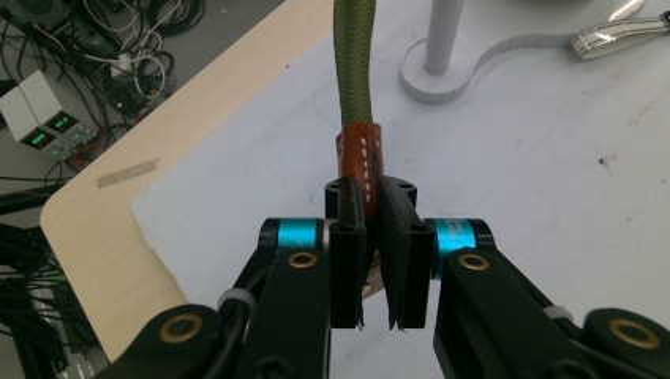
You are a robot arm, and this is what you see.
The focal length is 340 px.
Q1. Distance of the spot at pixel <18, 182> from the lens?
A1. Maybe 46.8 in.

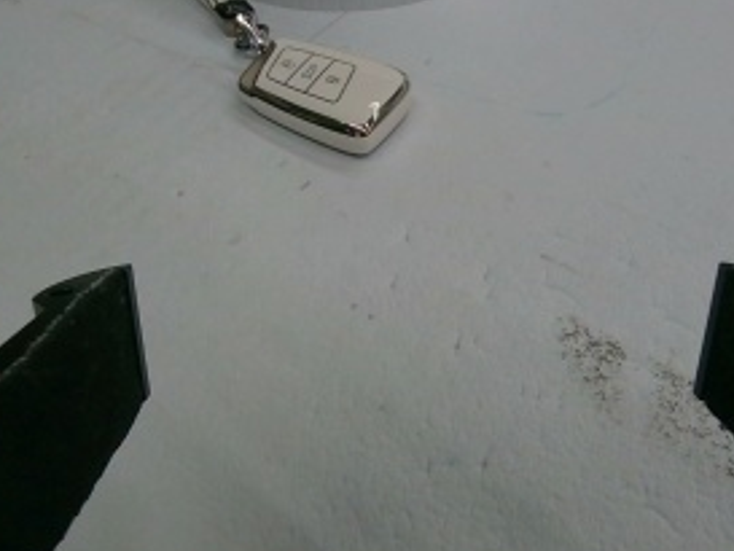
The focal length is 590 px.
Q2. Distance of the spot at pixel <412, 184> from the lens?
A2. Maybe 8.0 in.

